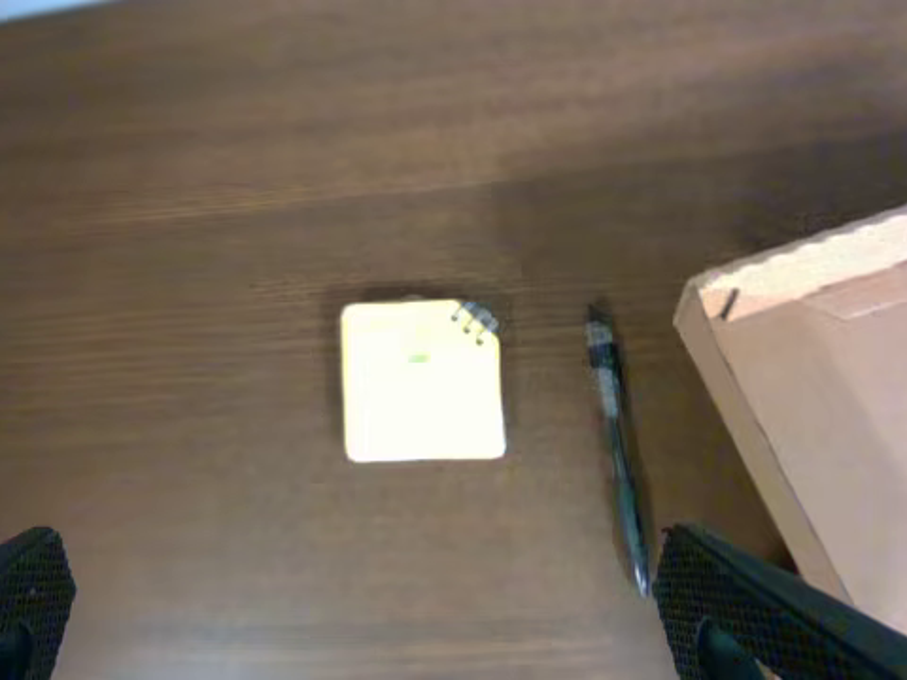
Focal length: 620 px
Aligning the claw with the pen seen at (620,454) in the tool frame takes 12.7 cm right and 11.7 cm down.
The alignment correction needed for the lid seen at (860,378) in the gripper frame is 18.7 cm right and 4.2 cm down.
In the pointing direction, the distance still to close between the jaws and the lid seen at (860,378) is 13.2 cm.
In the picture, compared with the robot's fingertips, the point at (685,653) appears lower.
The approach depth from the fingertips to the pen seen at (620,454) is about 18.4 cm.
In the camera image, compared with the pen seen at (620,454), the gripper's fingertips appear lower.
